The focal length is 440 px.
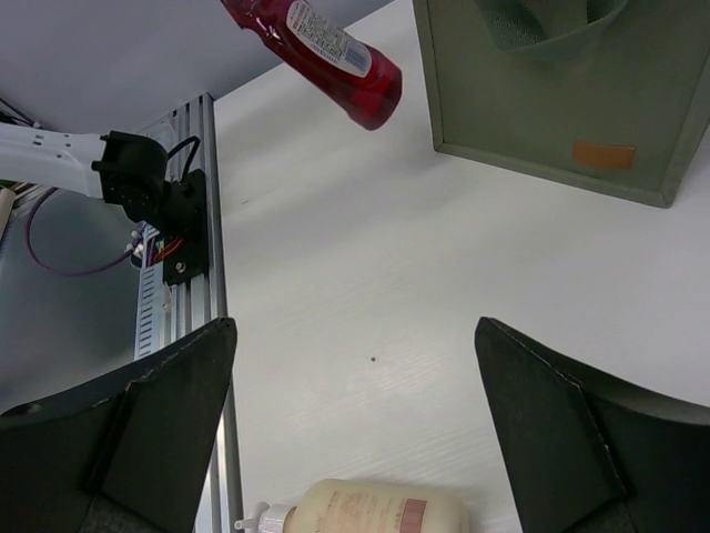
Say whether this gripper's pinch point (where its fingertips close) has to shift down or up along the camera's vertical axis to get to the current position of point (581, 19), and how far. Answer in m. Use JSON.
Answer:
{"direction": "up", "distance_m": 0.185}

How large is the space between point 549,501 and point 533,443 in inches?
0.50

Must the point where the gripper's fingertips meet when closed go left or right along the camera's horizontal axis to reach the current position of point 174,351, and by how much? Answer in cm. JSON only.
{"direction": "left", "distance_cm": 4.5}

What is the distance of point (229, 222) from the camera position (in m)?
0.606

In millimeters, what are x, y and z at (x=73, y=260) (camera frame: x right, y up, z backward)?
(-472, 18, -711)

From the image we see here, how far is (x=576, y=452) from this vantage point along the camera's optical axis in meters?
0.082

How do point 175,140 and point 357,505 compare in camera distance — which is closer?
point 357,505

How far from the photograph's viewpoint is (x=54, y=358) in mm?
614

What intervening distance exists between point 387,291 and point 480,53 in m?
0.237

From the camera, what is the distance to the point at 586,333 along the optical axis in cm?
36.3

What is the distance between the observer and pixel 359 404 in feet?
1.344

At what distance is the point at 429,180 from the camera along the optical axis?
0.504 meters

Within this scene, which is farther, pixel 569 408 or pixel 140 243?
pixel 140 243

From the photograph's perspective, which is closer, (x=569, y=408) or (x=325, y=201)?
(x=569, y=408)

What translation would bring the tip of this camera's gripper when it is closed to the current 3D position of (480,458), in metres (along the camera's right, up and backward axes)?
(0.100, -0.132, -0.200)

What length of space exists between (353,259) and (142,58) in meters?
0.554

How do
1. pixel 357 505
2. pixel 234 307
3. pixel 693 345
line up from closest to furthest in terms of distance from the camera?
pixel 357 505, pixel 693 345, pixel 234 307

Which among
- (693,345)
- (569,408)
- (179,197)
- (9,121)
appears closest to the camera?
(569,408)

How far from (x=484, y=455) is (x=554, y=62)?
31.5 cm

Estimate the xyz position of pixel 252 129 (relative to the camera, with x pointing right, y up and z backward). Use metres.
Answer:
(-0.171, 0.226, -0.691)

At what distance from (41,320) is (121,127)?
38.3 centimetres

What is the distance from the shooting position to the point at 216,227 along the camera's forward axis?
1.996ft

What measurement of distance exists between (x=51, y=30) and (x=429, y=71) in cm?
62.0

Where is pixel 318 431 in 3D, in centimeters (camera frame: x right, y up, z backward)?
(-3.9, -15.2, -41.3)

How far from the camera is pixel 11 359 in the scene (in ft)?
2.139

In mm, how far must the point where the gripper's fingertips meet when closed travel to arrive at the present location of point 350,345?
299

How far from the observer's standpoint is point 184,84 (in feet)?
2.567
